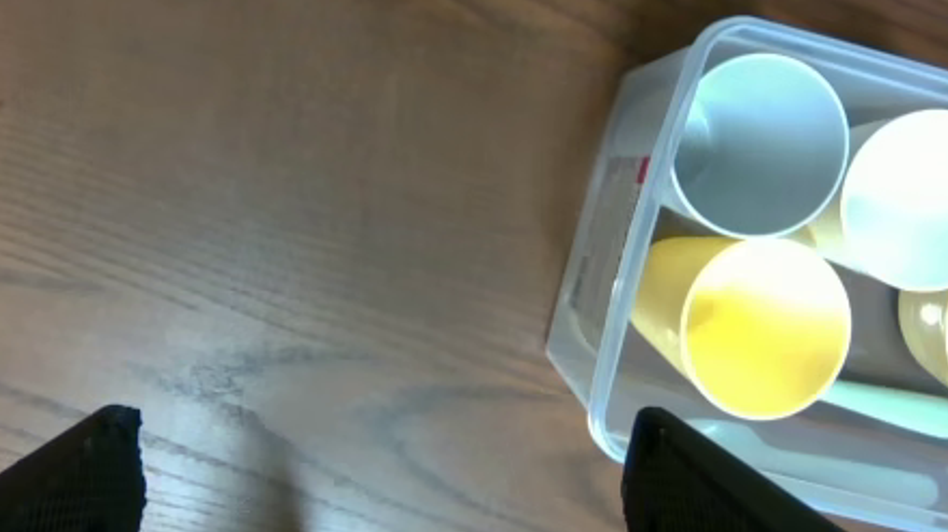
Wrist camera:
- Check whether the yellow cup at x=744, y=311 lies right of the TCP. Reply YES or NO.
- YES
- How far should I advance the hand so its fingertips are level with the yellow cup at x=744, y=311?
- 0.196 meters
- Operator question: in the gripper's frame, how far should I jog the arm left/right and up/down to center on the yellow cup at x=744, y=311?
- right: 0.172 meters; down: 0.118 meters
